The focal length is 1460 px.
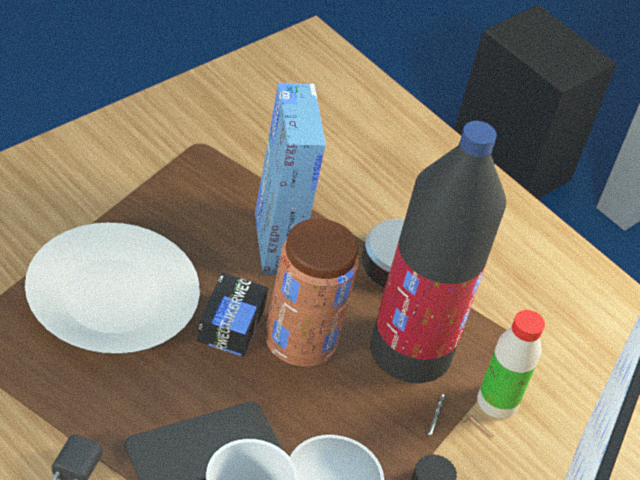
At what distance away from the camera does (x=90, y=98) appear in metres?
3.045

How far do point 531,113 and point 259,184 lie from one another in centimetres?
130.5

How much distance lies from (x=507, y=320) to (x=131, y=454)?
1.469 ft

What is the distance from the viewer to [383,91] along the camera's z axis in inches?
71.60

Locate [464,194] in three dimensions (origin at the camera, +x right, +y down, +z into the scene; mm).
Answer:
(131, -41, 1328)

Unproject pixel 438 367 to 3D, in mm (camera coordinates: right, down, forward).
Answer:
(121, 130, 1496)

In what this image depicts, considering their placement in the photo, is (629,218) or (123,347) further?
(629,218)

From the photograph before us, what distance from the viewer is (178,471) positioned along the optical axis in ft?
4.518

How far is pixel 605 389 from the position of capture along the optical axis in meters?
1.258

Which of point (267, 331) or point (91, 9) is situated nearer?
point (267, 331)

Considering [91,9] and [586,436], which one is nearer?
[586,436]

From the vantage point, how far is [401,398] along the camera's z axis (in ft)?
4.885

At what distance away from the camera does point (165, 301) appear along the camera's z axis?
1.520m

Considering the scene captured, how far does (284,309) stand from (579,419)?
0.330m

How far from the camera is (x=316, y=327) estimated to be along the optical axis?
56.94 inches

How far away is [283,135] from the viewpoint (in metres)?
1.460

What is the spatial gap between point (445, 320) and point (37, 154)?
52.1 centimetres

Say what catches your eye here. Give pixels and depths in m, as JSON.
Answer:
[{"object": "jar", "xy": [311, 292], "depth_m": 1.409}, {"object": "plate", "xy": [112, 287], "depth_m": 1.525}]
